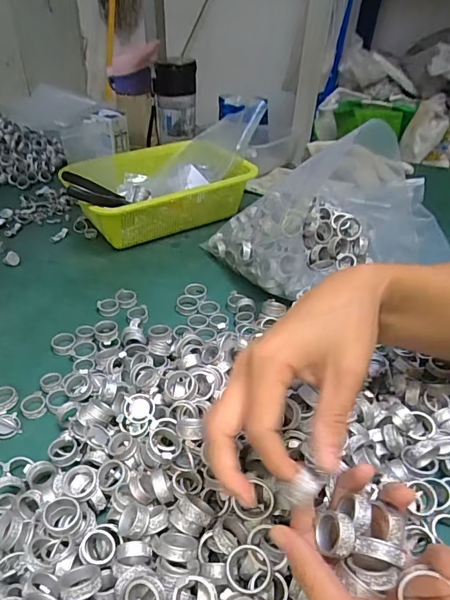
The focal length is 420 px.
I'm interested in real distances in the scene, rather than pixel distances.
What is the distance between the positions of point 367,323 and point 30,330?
39.6 centimetres

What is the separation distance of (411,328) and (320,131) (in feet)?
5.559

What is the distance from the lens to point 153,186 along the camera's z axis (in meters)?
0.722

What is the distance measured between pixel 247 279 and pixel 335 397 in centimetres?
34.8

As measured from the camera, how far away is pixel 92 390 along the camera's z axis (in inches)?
15.15

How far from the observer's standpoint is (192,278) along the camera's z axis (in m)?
0.577

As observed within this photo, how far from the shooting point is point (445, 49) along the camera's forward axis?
5.957ft

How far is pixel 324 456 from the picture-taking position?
205mm

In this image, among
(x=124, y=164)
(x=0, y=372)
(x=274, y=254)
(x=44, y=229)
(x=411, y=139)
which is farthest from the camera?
(x=411, y=139)

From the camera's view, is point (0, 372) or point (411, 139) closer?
point (0, 372)

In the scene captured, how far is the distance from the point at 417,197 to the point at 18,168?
713mm

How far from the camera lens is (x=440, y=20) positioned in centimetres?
197.6

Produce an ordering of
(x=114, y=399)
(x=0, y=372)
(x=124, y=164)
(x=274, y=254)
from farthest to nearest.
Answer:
1. (x=124, y=164)
2. (x=274, y=254)
3. (x=0, y=372)
4. (x=114, y=399)

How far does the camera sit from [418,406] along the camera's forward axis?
0.370 metres

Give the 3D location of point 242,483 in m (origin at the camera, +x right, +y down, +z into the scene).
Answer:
(0.009, 0.098, 0.214)

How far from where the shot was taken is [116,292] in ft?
1.741

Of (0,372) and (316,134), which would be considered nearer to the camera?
(0,372)

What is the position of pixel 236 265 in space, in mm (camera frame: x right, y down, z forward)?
(12, -38, 565)

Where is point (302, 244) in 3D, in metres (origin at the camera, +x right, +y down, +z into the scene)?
(0.087, -0.058, 0.531)

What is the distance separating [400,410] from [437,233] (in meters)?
0.407

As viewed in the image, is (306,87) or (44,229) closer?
(44,229)

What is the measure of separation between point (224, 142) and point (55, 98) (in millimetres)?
594

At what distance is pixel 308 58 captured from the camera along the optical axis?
3.008ft
